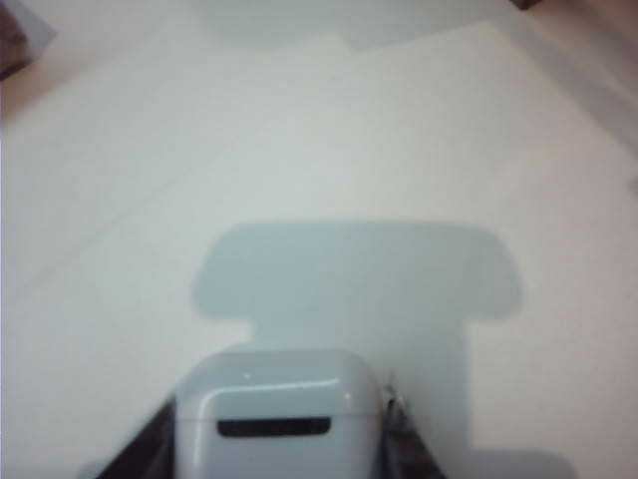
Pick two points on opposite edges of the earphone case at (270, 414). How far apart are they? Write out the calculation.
Actual span ~ 3.9 cm
Edge pixels: (176, 414), (381, 414)
Span in pixels = 381 - 176 = 205 px
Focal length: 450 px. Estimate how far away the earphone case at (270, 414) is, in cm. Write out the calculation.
Distance = focal length * actual span / span in pixels = 450 * 3.9 / 205 = 8.6 cm
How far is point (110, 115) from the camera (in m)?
0.136
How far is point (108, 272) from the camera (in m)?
0.121
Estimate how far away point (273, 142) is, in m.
0.132
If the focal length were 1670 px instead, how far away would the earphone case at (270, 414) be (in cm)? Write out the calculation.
Distance = focal length * actual span / span in pixels = 1670 * 3.9 / 205 = 31.8 cm
